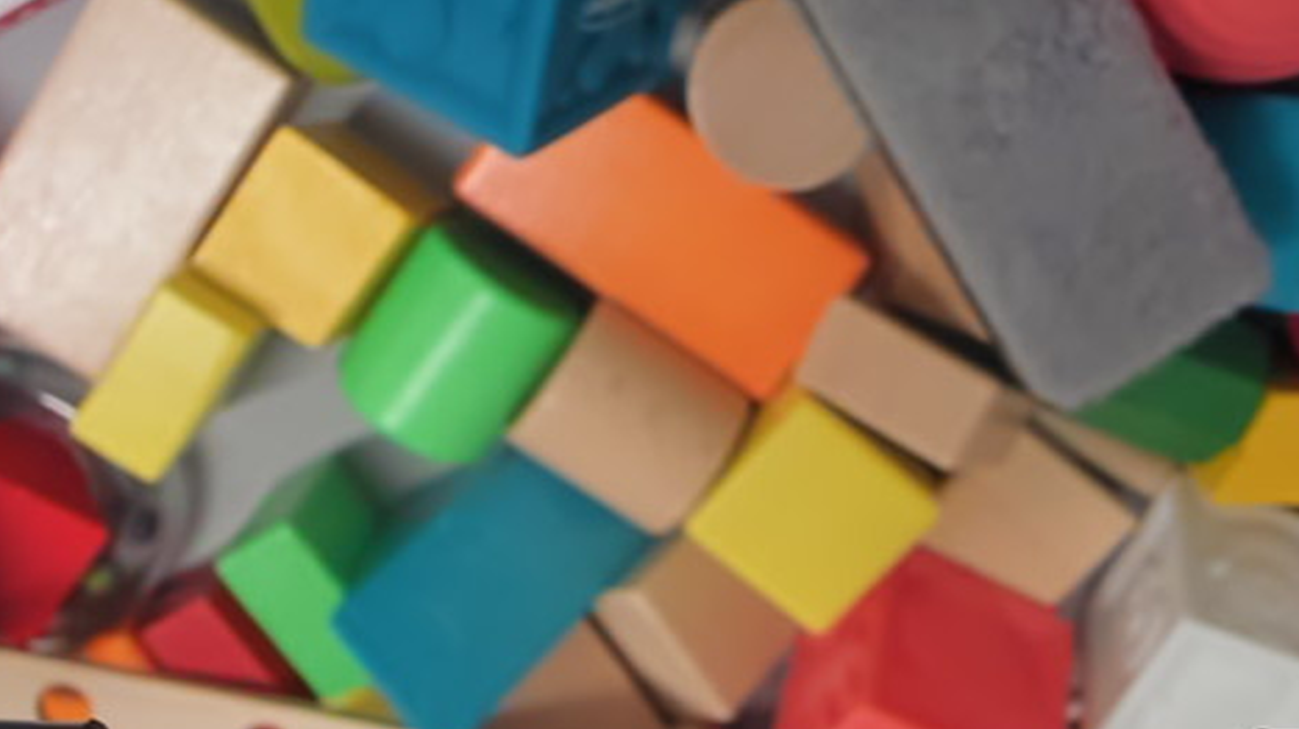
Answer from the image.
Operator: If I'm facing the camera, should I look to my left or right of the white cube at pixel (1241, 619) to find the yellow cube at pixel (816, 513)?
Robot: right
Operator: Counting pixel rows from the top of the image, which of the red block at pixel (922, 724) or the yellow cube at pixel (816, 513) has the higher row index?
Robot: the red block
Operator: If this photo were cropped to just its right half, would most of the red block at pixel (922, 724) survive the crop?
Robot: yes
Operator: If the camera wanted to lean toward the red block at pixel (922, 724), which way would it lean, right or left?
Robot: right
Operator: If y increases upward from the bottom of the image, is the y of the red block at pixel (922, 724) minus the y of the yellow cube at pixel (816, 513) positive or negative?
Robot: negative
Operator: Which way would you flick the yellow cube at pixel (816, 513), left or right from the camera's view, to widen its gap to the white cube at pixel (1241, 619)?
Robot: left
